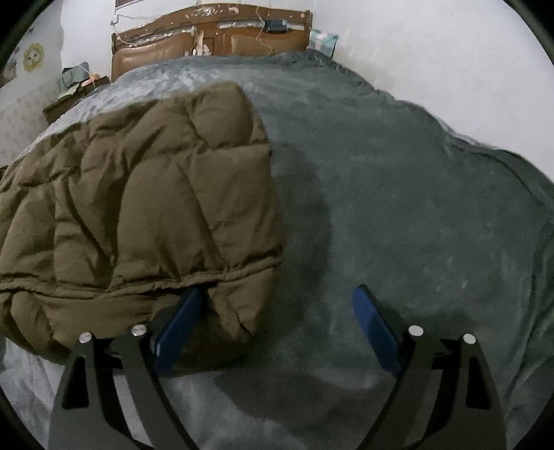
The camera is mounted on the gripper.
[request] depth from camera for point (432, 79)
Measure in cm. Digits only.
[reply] 51.8
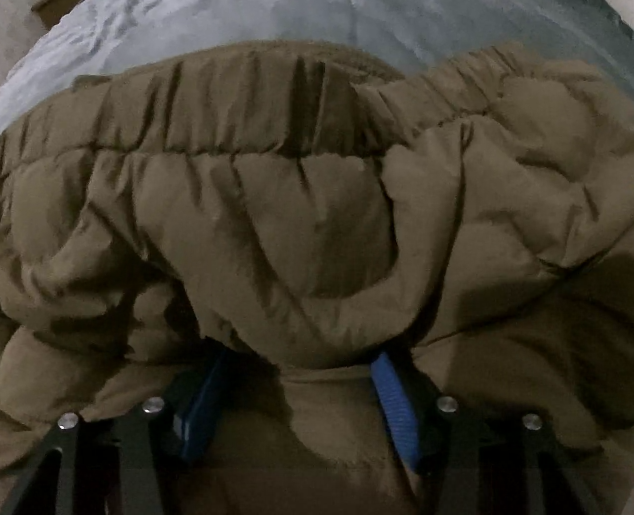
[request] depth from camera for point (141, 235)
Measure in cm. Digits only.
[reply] 7.7
